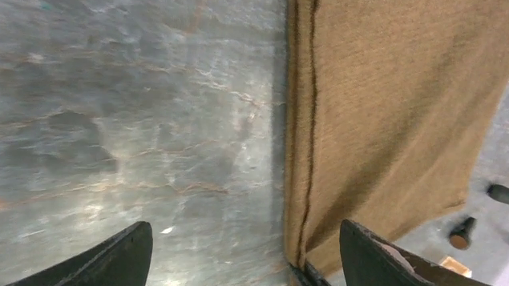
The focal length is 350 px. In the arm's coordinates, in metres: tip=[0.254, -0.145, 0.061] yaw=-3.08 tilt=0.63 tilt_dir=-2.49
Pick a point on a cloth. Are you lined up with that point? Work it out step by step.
Cloth: pixel (404, 57)
Going straight down, the gripper lands at: (192, 175)
Gap right in the picture ≈ 0.147 m
Gap up in the picture ≈ 0.048 m
Picture right, in the arm's axes = (cos(yaw), sin(yaw)) = (cos(-3.08), sin(-3.08)) = (-0.998, -0.062)
Picture up, in the arm's axes = (-sin(yaw), cos(yaw)) = (0.062, -0.998)
Move = gap right · picture right + gap up · picture up = 0.147 · (-0.998, -0.062) + 0.048 · (0.062, -0.998) = (-0.144, -0.057) m
Goal = tip + move = (0.254, -0.145) + (-0.144, -0.057) = (0.110, -0.202) m
Distance to move = √((-0.144)² + (-0.057)²) = 0.155 m
Lined up (within 0.02 m)? 0.155 ≥ 0.02, so no
